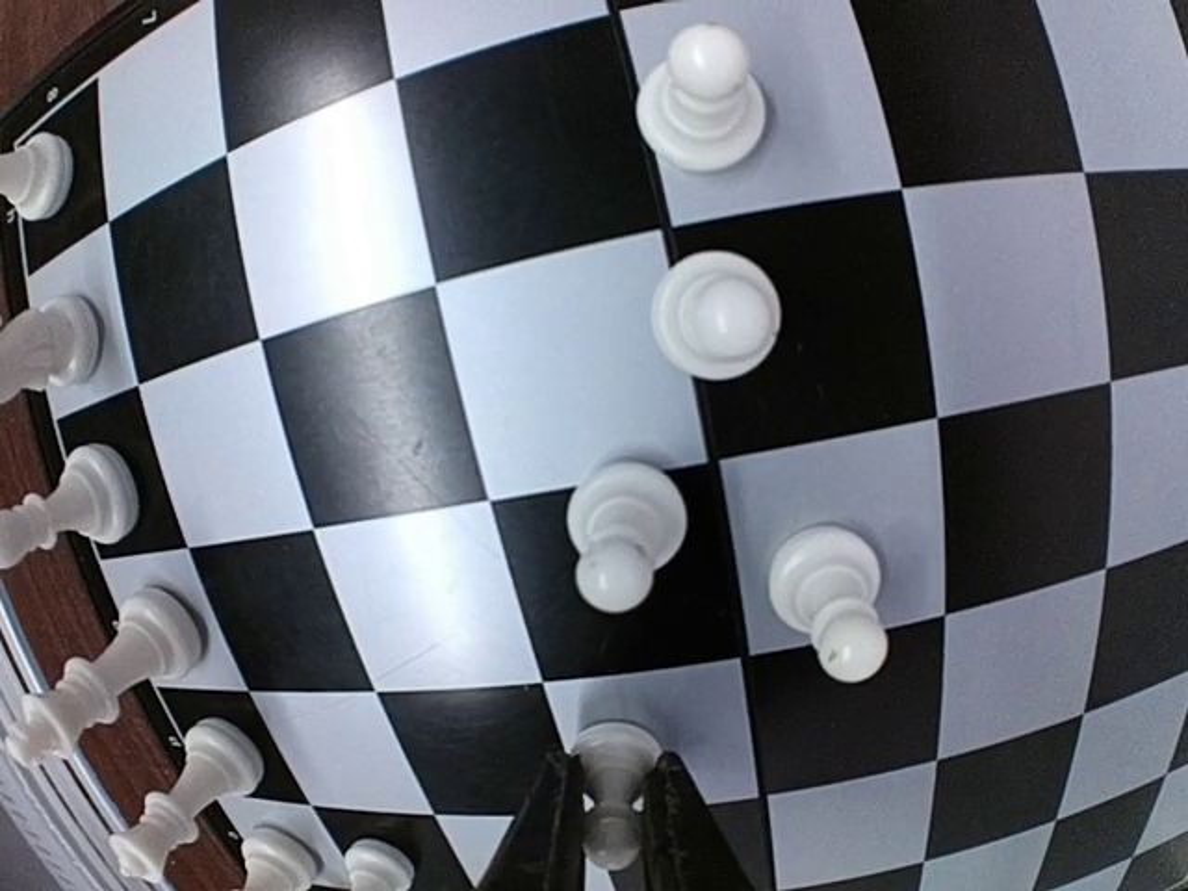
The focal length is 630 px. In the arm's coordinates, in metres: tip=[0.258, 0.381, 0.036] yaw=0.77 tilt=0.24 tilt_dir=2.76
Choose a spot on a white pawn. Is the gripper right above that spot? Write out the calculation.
White pawn: pixel (702, 78)
Where the gripper would land: (613, 777)
Gap right in the image ≈ 0.012 m
Gap up in the image ≈ 0.094 m
Image right, in the arm's axes = (cos(yaw), sin(yaw)) = (cos(0.77), sin(0.77)) = (0.718, 0.696)
Image up, in the arm's axes = (-sin(yaw), cos(yaw)) = (-0.696, 0.718)
Move = gap right * image right + gap up * image up = 0.012 * (0.718, 0.696) + 0.094 * (-0.696, 0.718) = (-0.057, 0.076) m
New position = tip + move = (0.258, 0.381) + (-0.057, 0.076) = (0.201, 0.457) m
Length of the move = sqrt((-0.057)^2 + 0.076^2) = 0.095 m
Lined up (within 0.02 m)? 0.095 >= 0.02, so no
